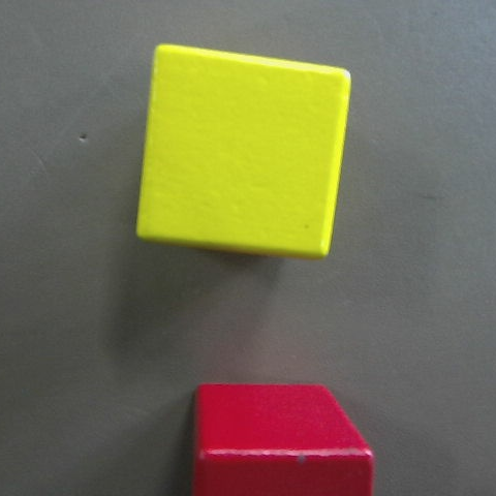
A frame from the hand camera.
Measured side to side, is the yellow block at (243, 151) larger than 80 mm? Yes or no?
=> no
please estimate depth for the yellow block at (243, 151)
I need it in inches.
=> 4.7 in
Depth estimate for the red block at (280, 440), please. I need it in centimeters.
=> 13.3 cm
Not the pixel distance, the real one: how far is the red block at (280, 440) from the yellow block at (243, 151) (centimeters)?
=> 7.9 cm
